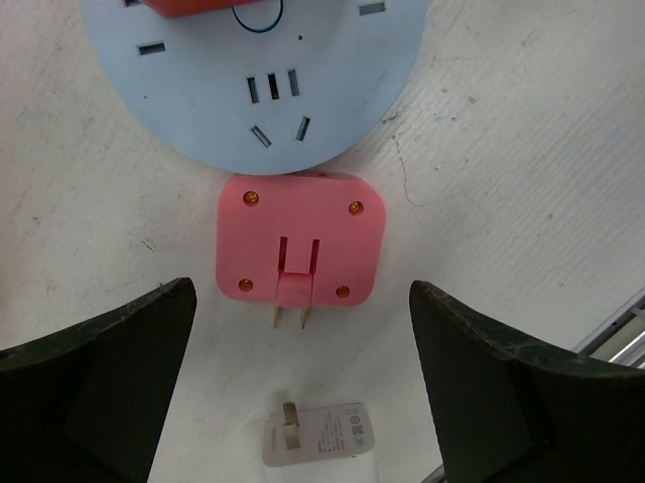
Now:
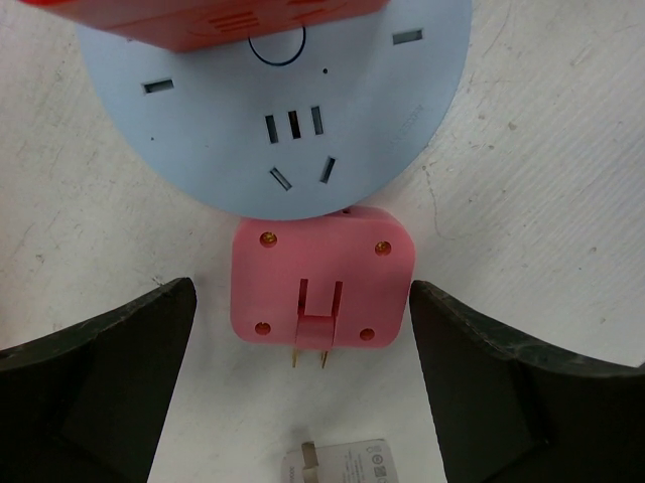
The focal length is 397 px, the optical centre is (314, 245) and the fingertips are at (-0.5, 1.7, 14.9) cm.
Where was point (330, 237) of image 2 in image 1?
[307, 196]
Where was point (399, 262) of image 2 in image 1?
[371, 221]
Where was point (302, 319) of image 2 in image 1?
[282, 276]
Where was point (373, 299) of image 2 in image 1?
[348, 257]
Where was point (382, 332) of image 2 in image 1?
[357, 290]
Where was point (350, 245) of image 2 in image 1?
[325, 204]
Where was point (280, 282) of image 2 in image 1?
[262, 240]
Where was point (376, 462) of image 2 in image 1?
[354, 422]
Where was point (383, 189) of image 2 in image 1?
[355, 152]
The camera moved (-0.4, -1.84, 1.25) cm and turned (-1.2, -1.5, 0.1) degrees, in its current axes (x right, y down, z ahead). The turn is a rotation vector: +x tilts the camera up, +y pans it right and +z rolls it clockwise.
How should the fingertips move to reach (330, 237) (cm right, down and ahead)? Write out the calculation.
Match in image 1: (307, 196)
Lens distortion: small
Without the rotation = (307, 196) rotated by (1.2, 1.5, -0.1) degrees = (317, 188)
Parallax in y = 188 - 237 = -49 px
Pixels from centre = 188 - 245 = -57 px
Depth = (focal length · move down - pixels from centre · move ahead) / parallax = (397 · (-1.84) - (-57) · 1.25) / (-49) = (-730.48 - (-71.25)) / (-49) = -659.23 / (-49) = 13.5 cm
Right of the camera = (x - centre x) · depth / focal length = (330 - 314) · 13.5 / 397 = 0.5 cm
Down from the camera = (y - centre y) · depth / focal length = (237 - 245) · 13.5 / 397 = -0.3 cm
Offset = (right, down, depth) - fingertips = (0.5, -0.3, 13.5) - (-0.5, 1.7, 14.9) = (1.0, -2.0, -1.4) cm
Would closing now pinch that exact spot? no
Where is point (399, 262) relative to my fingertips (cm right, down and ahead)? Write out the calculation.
Match in image 1: (371, 221)
Lens distortion: small
Without the rotation = (371, 221) rotated by (1.2, 1.5, -0.1) degrees = (382, 212)
Parallax in y = 212 - 262 = -50 px
Pixels from centre = 212 - 245 = -33 px
Depth = (focal length · move down - pixels from centre · move ahead) / parallax = (397 · (-1.84) - (-33) · 1.25) / (-50) = (-730.48 - (-41.25)) / (-50) = -689.23 / (-50) = 13.8 cm
Right of the camera = (x - centre x) · depth / focal length = (399 - 314) · 13.8 / 397 = 3.0 cm
Down from the camera = (y - centre y) · depth / focal length = (262 - 245) · 13.8 / 397 = 0.6 cm
Offset = (right, down, depth) - fingertips = (3.0, 0.6, 13.8) - (-0.5, 1.7, 14.9) = (3.5, -1.1, -1.1) cm
Would closing now pinch that exact spot? maybe
